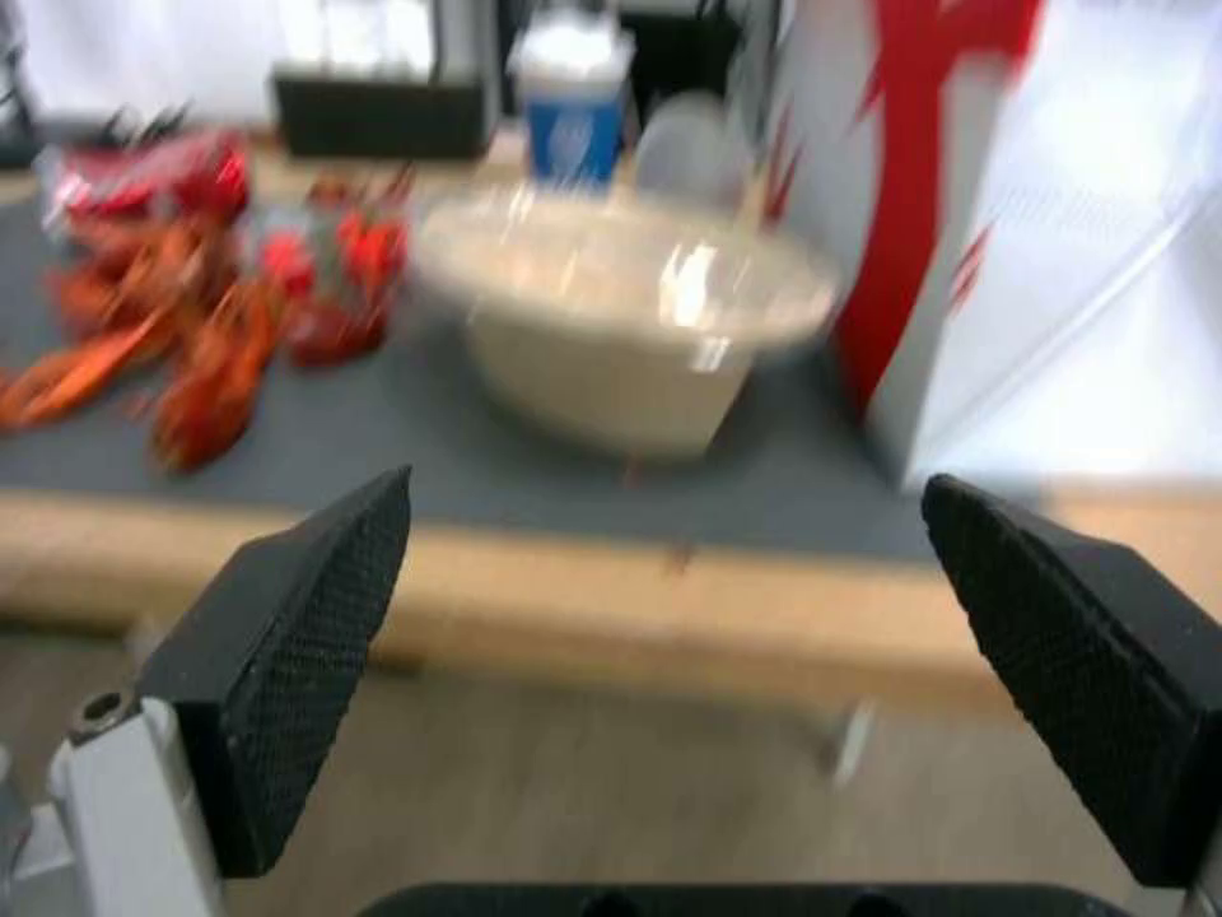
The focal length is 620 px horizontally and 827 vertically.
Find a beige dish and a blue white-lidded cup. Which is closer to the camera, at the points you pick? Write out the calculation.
Beige dish: at (630, 341), depth ≈ 23.8 cm
Blue white-lidded cup: at (570, 61), depth ≈ 43.3 cm
Compare the depths: 23.8 < 43.3
Closer to the camera: beige dish
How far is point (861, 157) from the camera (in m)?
0.312
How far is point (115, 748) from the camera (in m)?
0.061
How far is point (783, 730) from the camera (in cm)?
114.9
